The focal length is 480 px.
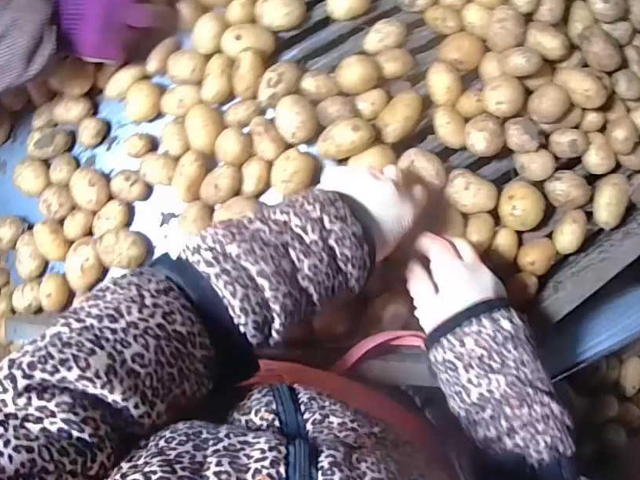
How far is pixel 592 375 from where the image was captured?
0.584m

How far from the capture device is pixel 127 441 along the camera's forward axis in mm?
232

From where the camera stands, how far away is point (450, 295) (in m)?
0.388

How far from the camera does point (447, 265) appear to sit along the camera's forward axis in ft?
1.292

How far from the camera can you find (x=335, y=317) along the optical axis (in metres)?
0.480

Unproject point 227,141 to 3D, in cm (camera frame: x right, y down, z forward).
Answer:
(-9.9, -10.2, 49.1)

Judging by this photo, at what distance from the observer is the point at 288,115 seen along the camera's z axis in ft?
1.623

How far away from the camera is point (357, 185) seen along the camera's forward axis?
40.7 centimetres

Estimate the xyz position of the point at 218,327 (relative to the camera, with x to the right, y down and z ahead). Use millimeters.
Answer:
(-67, 54, 304)

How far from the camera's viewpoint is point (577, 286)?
456mm

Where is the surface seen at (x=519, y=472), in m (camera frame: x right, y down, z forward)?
(0.145, 0.177, 0.310)

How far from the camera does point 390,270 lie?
0.473m
